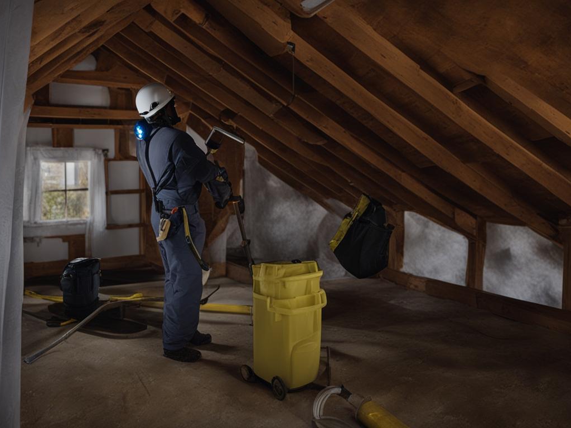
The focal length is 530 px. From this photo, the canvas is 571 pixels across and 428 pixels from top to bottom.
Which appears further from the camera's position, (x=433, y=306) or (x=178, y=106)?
(x=178, y=106)

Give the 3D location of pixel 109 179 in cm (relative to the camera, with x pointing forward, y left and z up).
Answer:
(623, 212, 41)

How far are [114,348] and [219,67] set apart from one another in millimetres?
2092

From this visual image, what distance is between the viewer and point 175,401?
2.49 metres

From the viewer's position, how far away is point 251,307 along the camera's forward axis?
3.96 meters

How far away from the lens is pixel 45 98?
18.4 feet

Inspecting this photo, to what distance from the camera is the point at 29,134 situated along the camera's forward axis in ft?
18.5

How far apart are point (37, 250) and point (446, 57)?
5044 millimetres

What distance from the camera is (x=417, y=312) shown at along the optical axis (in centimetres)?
418

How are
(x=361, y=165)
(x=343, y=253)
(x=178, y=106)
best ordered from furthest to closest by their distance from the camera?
(x=178, y=106), (x=361, y=165), (x=343, y=253)

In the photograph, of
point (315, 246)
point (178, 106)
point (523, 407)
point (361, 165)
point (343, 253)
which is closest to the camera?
point (523, 407)

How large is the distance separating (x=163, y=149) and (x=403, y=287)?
2933 millimetres

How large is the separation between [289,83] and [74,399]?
226 centimetres

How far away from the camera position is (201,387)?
2.65 metres

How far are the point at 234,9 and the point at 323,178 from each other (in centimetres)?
245

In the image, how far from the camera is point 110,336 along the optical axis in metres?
3.44

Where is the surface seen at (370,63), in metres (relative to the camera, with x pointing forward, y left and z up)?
(2.86, -0.46, 0.81)

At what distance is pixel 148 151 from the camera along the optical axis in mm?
3096

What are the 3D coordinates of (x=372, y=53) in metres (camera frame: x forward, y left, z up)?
(2.52, -0.41, 0.76)

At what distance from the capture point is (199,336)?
3.34m

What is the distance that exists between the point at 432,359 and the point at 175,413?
1.56 meters

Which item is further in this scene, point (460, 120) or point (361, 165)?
point (361, 165)

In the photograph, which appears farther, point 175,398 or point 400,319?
point 400,319
